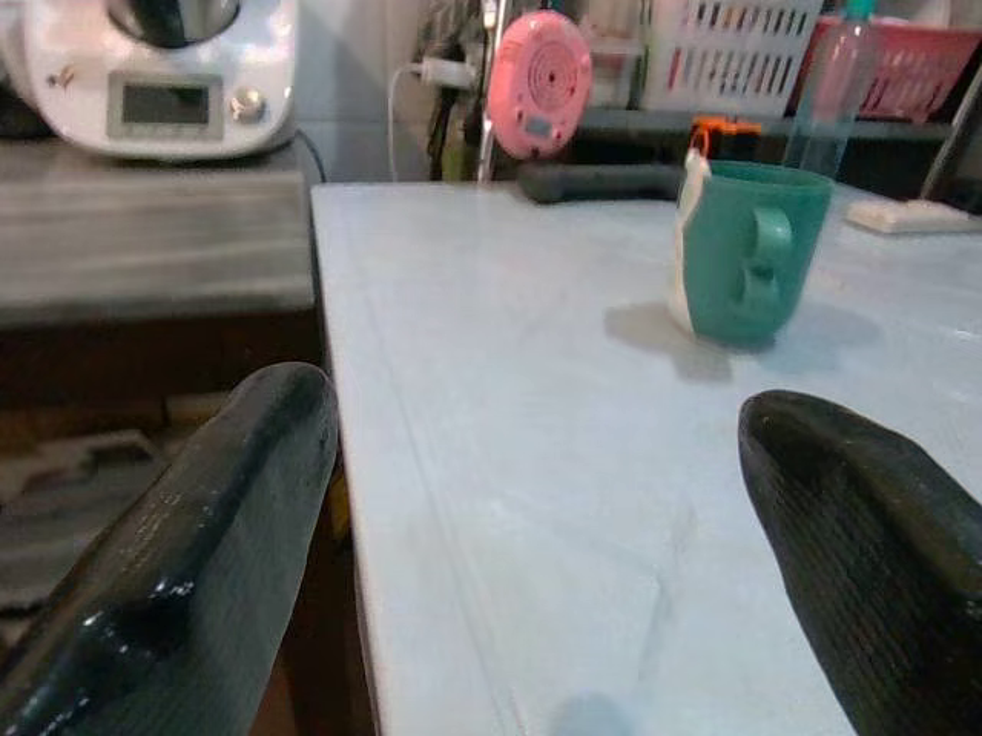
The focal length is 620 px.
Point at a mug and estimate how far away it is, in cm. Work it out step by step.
Position in the image: (740, 249)
Edges: (675, 240), (810, 265)
Size in pixels = √((810 − 675)² + (265 − 240)²) = 137 px
Physical size ≈ 7.4 cm
Depth = focal length × physical size / size in pixels = 620 × 7.4 / 137 = 33.5 cm
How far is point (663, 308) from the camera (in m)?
0.42
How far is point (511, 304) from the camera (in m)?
0.42
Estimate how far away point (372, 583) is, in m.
0.21
